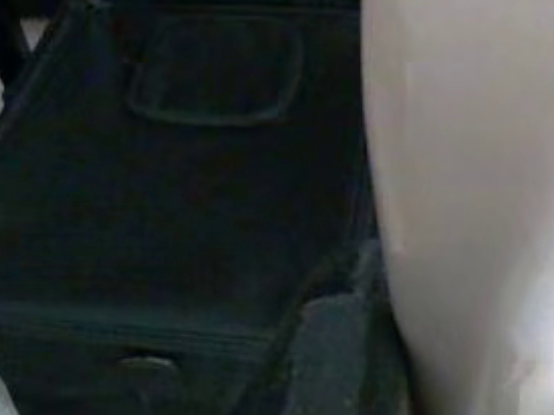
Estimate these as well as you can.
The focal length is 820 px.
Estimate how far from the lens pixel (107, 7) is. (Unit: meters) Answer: Roughly 0.955 m from the viewpoint.
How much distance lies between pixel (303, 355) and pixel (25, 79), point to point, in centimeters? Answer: About 86.8 cm, straight-line.
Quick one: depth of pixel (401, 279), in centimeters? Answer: Its depth is about 6.6 cm.
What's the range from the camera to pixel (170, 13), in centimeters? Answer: The camera is 93.2 cm from pixel (170, 13).
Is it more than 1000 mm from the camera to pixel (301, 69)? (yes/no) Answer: no
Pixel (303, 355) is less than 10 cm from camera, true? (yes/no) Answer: yes
